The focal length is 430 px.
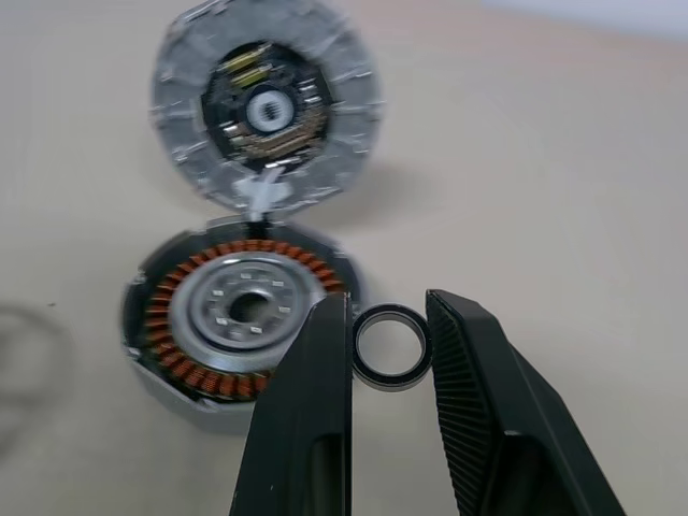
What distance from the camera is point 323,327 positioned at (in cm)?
7.7

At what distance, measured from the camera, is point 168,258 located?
175 millimetres

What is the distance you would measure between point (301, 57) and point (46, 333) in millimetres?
154

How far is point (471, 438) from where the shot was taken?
0.068m

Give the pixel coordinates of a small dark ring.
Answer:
(390, 345)

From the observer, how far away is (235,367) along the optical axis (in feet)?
0.484

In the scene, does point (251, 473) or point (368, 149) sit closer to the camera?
point (251, 473)

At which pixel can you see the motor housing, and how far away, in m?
(239, 312), 0.164 m

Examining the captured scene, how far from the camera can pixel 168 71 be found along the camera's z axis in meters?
0.162

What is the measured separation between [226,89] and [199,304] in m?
0.087

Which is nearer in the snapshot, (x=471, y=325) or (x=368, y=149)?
(x=471, y=325)

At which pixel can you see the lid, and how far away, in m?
(266, 114), 0.179 m

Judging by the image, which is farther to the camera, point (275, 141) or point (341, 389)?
point (275, 141)

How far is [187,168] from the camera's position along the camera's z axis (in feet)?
0.584

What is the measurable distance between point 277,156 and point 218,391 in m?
0.100

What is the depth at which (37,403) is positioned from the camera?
6.09 inches

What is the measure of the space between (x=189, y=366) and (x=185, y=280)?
3.9cm

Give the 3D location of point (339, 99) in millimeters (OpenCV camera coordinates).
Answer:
(0, -67, 178)

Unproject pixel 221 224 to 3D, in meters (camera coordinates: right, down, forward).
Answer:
(-0.053, -0.015, 0.189)

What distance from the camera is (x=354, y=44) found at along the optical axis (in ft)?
0.552
